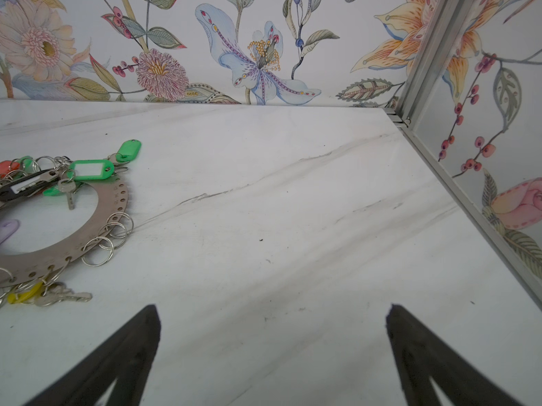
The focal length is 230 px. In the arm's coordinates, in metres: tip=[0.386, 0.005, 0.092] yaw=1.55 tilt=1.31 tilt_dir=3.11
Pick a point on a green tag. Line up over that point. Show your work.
Green tag: at (127, 151)
Spot straight below the gripper: (264, 374)
Error right in the picture ≈ -0.180 m
Error up in the picture ≈ 0.218 m
Picture right, in the arm's axes = (cos(yaw), sin(yaw)) = (cos(1.55), sin(1.55)) = (0.021, 1.000)
Picture up, in the arm's axes = (-sin(yaw), cos(yaw)) = (-1.000, 0.021)
Move = error right × picture right + error up × picture up = -0.180 × (0.021, 1.000) + 0.218 × (-1.000, 0.021) = (-0.222, -0.175) m
Goal = tip + move = (0.386, 0.005) + (-0.222, -0.175) = (0.164, -0.170) m
Distance to move = √((-0.222)² + (-0.175)²) = 0.283 m
Lined up before moving (within 0.02 m)? 0.283 ≥ 0.02, so no
